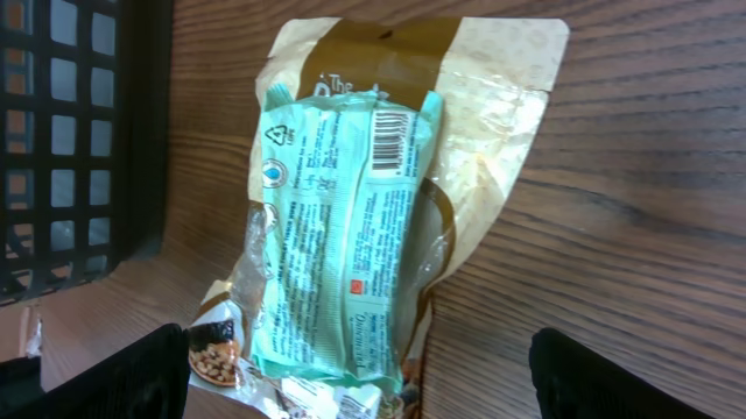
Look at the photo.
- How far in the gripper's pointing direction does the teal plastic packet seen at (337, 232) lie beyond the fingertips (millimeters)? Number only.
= 58
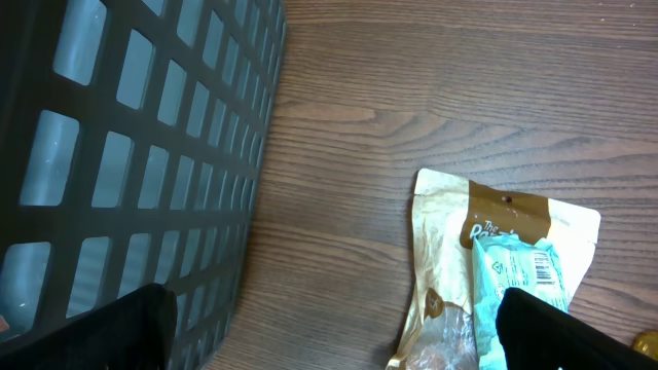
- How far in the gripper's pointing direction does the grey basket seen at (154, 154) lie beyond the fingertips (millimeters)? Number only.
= 58
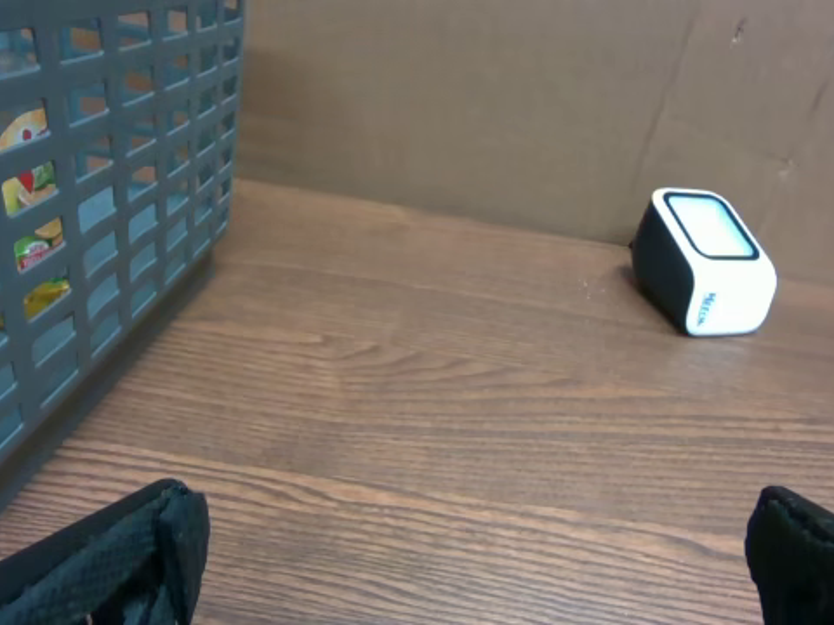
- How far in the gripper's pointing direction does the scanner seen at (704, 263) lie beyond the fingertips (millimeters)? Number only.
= 363
